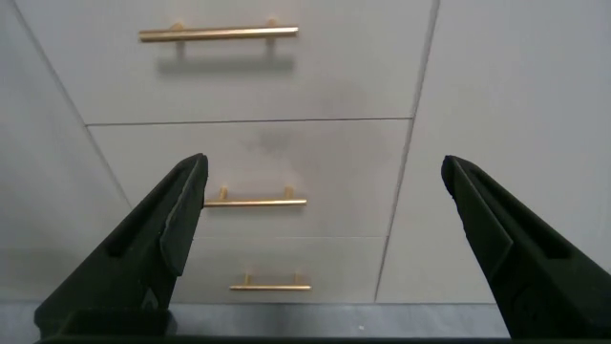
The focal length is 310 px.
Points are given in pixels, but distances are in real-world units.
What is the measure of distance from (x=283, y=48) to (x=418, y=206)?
13.81 inches

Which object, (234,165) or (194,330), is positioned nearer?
(234,165)

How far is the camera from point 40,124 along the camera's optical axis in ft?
1.30

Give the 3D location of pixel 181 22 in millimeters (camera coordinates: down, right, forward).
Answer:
(-154, -125, 318)

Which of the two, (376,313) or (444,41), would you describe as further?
(376,313)

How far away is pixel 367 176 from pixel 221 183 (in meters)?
0.22

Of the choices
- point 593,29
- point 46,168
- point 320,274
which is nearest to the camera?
point 593,29

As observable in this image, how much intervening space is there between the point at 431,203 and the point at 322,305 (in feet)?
1.32

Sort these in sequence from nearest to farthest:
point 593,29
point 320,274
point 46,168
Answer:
1. point 593,29
2. point 46,168
3. point 320,274

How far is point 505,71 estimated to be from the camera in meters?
0.37

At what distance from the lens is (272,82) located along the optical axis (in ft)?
1.21

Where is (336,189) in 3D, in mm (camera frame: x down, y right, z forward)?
(28, 52, 498)

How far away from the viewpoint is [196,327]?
74.1 centimetres

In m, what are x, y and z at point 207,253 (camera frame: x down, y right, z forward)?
(0.161, -0.189, 0.611)

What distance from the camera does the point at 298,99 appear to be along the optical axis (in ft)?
1.26

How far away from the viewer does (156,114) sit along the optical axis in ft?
1.28

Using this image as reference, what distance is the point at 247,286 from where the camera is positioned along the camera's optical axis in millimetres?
659

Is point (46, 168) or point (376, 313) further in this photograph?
point (376, 313)

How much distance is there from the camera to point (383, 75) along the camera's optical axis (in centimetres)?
36.8

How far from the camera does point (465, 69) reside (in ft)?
1.20

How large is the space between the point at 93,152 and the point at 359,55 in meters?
0.38

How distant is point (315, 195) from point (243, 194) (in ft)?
0.38

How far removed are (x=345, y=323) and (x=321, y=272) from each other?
0.17m
